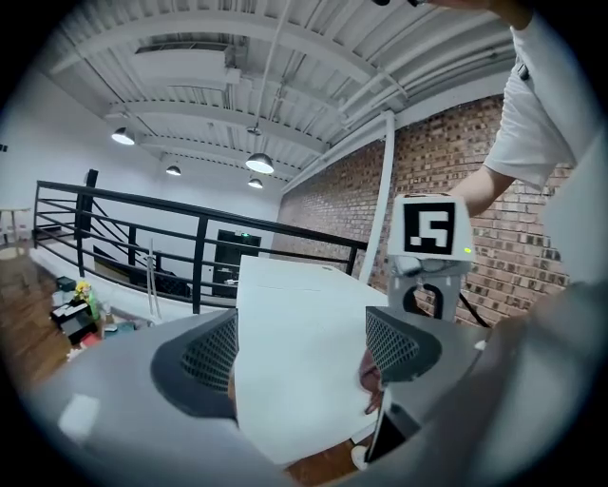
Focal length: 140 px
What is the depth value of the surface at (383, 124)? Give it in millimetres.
1392 mm
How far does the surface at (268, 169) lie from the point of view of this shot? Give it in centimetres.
240.2 cm
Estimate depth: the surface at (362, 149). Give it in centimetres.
186.9 cm
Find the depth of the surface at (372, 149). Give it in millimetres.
1661 mm
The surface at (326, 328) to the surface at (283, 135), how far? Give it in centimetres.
324.3 cm
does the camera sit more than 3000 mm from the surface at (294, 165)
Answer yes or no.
Yes
